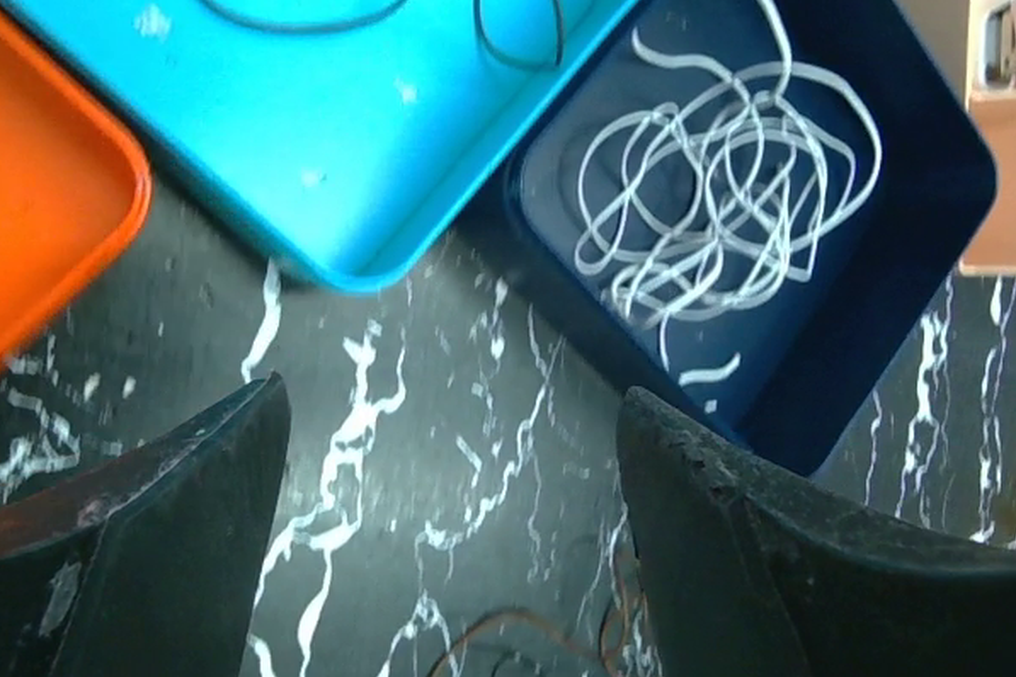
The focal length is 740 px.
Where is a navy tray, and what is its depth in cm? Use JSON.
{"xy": [819, 339], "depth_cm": 34.7}
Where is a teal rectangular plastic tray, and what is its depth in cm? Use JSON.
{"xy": [334, 135], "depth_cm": 27.0}
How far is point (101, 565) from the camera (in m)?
0.073
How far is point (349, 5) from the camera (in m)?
0.269
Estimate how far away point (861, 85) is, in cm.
33.8
